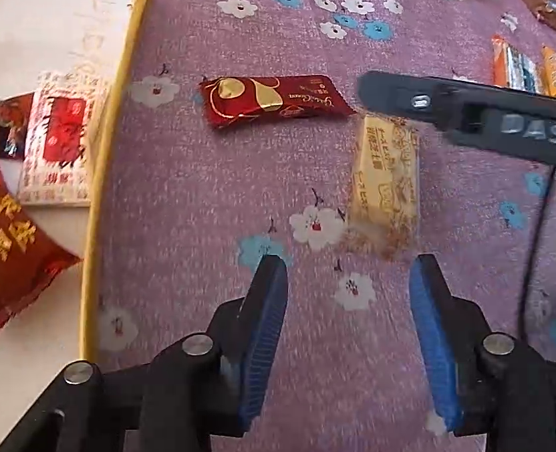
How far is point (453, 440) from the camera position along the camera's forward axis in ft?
0.504

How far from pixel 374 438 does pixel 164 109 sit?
17.4 centimetres

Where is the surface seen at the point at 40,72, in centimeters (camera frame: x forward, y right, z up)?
(17.3, -12.3, 7.0)

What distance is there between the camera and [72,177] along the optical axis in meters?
0.148

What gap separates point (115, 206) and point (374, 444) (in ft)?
0.461

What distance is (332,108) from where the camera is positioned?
0.714ft

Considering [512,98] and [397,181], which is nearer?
[512,98]

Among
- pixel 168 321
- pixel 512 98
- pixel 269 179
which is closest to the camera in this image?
pixel 512 98

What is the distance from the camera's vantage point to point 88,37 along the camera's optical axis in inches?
7.59

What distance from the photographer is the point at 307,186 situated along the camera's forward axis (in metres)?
0.196

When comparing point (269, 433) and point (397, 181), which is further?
point (397, 181)

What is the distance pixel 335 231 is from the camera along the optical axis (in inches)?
7.46

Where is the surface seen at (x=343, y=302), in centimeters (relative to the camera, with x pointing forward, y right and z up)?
(17.4, 2.7, -3.3)

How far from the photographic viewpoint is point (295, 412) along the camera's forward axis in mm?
145

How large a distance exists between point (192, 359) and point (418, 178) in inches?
6.94

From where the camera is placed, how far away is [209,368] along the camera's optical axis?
8.0 centimetres

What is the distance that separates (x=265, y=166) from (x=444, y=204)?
102 mm

